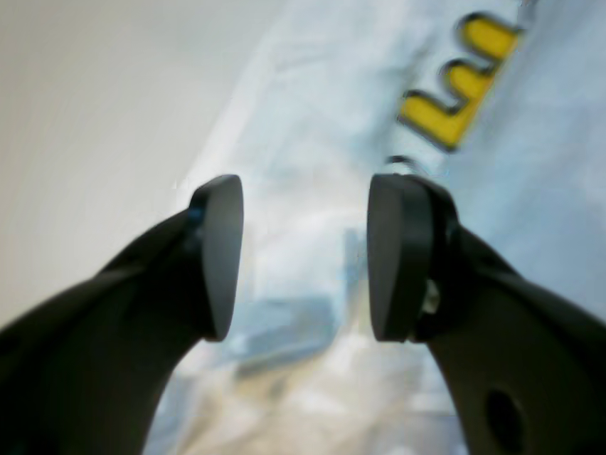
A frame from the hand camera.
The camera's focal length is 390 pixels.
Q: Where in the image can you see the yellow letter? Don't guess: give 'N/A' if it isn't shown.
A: (462, 89)
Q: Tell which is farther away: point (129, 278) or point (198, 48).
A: Point (198, 48)
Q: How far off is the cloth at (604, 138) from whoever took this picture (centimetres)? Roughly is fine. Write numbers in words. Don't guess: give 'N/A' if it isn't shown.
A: Nineteen centimetres
